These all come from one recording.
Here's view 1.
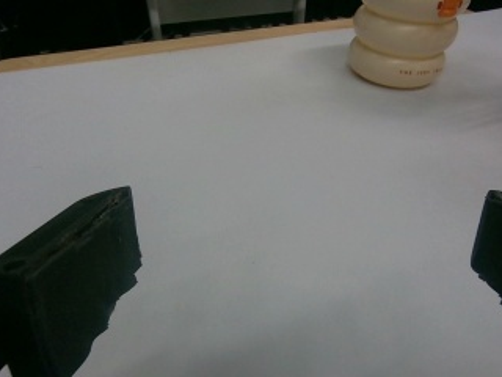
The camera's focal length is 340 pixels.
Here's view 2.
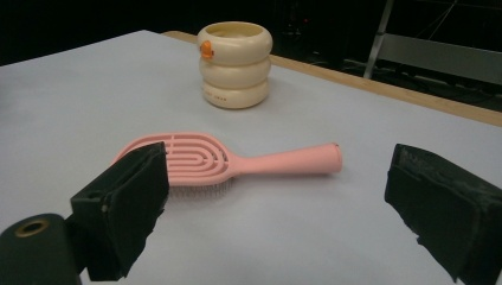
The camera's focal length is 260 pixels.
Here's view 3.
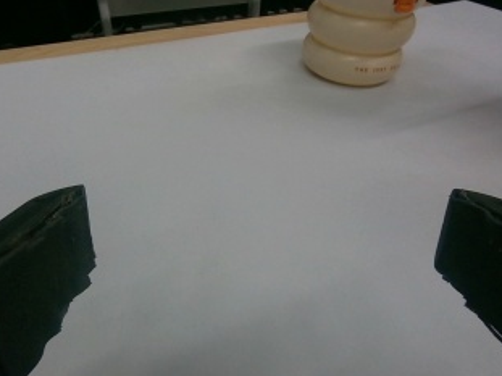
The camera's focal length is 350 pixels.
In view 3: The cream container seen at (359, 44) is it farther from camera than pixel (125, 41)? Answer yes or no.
no
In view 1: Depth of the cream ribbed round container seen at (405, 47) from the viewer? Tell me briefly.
31.3 centimetres.
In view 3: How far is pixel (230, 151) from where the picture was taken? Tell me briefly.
Somewhere near 26.6 centimetres.
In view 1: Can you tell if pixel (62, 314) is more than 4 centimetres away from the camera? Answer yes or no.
yes
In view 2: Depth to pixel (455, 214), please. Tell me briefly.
6.3 centimetres, roughly.
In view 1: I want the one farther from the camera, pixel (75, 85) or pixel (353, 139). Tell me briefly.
Pixel (75, 85).
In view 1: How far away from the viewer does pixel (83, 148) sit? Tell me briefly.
Roughly 26.9 centimetres from the viewpoint.
